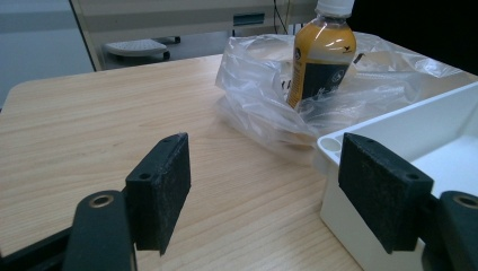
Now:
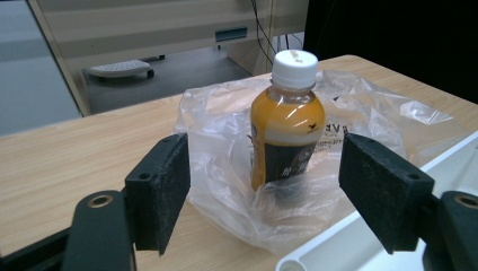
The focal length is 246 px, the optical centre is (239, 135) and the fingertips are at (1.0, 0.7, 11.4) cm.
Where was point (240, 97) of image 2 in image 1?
[272, 52]
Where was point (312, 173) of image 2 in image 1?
[343, 90]
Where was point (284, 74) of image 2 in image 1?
[329, 2]
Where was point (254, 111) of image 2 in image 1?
[300, 38]
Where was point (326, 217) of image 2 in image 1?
[354, 116]
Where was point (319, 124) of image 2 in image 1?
[352, 48]
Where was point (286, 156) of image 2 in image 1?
[323, 75]
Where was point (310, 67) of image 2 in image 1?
out of view
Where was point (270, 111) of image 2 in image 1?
[314, 35]
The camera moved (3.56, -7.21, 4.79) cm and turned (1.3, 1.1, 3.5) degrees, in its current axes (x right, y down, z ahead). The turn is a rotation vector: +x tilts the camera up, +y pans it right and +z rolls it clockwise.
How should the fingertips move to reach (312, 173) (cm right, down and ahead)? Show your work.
Match in image 1: (343, 90)
Lens distortion: small
With the camera's turn undone = (343, 90) rotated by (-1.3, -1.1, -3.5) degrees = (334, 90)
Disparity in y = 90 - 173 = -83 px
Pixels from centre = 90 - 135 = -45 px
Depth = (focal length · move down - pixels from centre · move ahead) / disparity = (246 · (-7.21) - (-45) · 4.79) / (-83) = (-1773.66 - (-215.55)) / (-83) = -1558.11 / (-83) = 18.8 cm
Right of the camera = (x - centre x) · depth / focal length = (312 - 239) · 18.8 / 246 = 5.6 cm
Down from the camera = (y - centre y) · depth / focal length = (173 - 135) · 18.8 / 246 = 2.9 cm
Offset = (right, down, depth) - fingertips = (5.6, 2.9, 18.8) - (1.0, 0.7, 11.4) = (4.6, 2.2, 7.4) cm
Between the fingers? no
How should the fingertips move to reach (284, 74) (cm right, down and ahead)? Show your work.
Match in image 1: (329, 2)
Lens distortion: small
With the camera's turn undone = (329, 2) rotated by (-1.3, -1.1, -3.5) degrees = (315, 5)
Disparity in y = 5 - 74 = -69 px
Pixels from centre = 5 - 135 = -130 px
Depth = (focal length · move down - pixels from centre · move ahead) / disparity = (246 · (-7.21) - (-130) · 4.79) / (-69) = (-1773.66 - (-622.7)) / (-69) = -1150.96 / (-69) = 16.7 cm
Right of the camera = (x - centre x) · depth / focal length = (284 - 239) · 16.7 / 246 = 3.1 cm
Down from the camera = (y - centre y) · depth / focal length = (74 - 135) · 16.7 / 246 = -4.1 cm
Offset = (right, down, depth) - fingertips = (3.1, -4.1, 16.7) - (1.0, 0.7, 11.4) = (2.1, -4.8, 5.3) cm
Between the fingers? no
